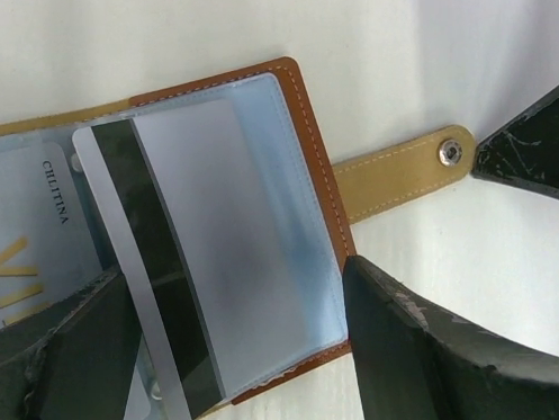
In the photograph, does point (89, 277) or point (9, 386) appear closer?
point (9, 386)

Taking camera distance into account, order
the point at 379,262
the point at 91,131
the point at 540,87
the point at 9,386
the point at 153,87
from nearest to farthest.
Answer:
the point at 9,386, the point at 91,131, the point at 153,87, the point at 379,262, the point at 540,87

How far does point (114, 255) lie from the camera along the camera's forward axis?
5.38 inches

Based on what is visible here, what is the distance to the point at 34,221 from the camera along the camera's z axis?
0.128 meters

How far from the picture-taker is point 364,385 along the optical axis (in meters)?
0.126

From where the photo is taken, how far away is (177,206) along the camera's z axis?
0.137m

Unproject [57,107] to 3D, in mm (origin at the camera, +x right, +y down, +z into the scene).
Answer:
(-67, -31, 141)

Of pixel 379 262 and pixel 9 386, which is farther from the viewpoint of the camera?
pixel 379 262

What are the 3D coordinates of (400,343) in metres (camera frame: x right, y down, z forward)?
(0.023, 0.026, 0.095)

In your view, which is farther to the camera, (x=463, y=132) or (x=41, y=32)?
(x=463, y=132)

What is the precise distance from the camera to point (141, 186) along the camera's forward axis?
13.2cm

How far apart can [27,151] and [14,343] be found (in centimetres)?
6.5

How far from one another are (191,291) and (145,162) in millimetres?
39

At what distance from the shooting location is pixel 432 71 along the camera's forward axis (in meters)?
0.182

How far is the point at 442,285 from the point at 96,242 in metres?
0.123

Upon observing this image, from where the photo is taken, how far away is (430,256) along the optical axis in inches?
7.16

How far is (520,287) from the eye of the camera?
195 millimetres

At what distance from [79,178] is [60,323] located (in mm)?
56

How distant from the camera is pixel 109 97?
0.146m

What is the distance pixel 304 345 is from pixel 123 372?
6.1cm

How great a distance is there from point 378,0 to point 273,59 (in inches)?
1.82

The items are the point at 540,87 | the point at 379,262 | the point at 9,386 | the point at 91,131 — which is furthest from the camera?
the point at 540,87

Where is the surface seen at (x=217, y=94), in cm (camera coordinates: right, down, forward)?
(-2.0, -3.7, 15.3)
